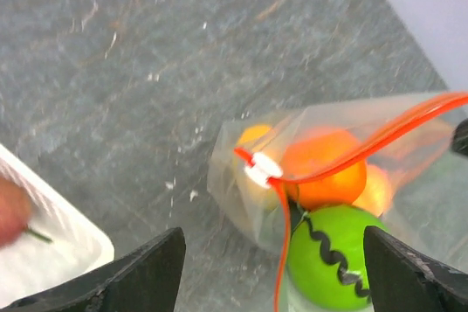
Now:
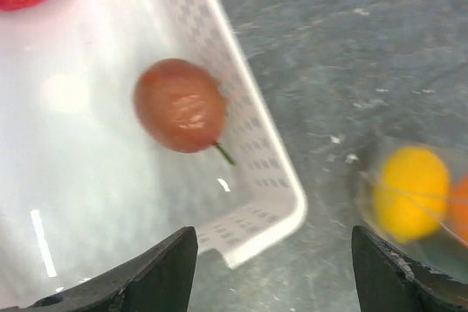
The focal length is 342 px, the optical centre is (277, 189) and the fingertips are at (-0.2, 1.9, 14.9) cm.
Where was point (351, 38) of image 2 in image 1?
[152, 100]
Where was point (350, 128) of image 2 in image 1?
[180, 171]
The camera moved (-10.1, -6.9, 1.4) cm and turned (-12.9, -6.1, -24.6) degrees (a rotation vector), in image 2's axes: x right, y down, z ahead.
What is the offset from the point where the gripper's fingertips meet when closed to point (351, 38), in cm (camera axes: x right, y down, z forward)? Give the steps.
Same point in image 1: (152, 100)
Lens distortion: small
With the camera's turn undone = (152, 100) rotated by (12.9, 6.1, 24.6) degrees = (249, -24)
Disparity in x = 249 - 351 = -102 px
Pixels from centre = 249 - 277 = -28 px
Depth = (focal length * move right - pixels from centre * move ahead) / disparity = (342 * (-10.1) - (-28) * 1.4) / (-102) = (-3454.2 - (-39.2)) / (-102) = -3415 / (-102) = 33.5 cm
Right of the camera: about 7.2 cm
Down from the camera: about -14.9 cm
Offset = (right, down, depth) - fingertips = (7.2, -14.9, 33.5) - (-0.2, 1.9, 14.9) = (7.4, -16.8, 18.6) cm
Between the fingers? no
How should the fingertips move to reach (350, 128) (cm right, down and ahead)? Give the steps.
Same point in image 1: (180, 171)
Lens distortion: small
With the camera's turn undone = (180, 171) rotated by (12.9, 6.1, 24.6) degrees = (247, 62)
Disparity in x = 247 - 350 = -103 px
Pixels from centre = 247 - 277 = -30 px
Depth = (focal length * move right - pixels from centre * move ahead) / disparity = (342 * (-10.1) - (-30) * 1.4) / (-103) = (-3454.2 - (-42)) / (-103) = -3412.2 / (-103) = 33.1 cm
Right of the camera = (x - centre x) * depth / focal length = (350 - 277) * 33.1 / 342 = 7.1 cm
Down from the camera = (y - centre y) * depth / focal length = (128 - 189) * 33.1 / 342 = -5.9 cm
Offset = (right, down, depth) - fingertips = (7.1, -5.9, 33.1) - (-0.2, 1.9, 14.9) = (7.3, -7.8, 18.2) cm
Between the fingers? no
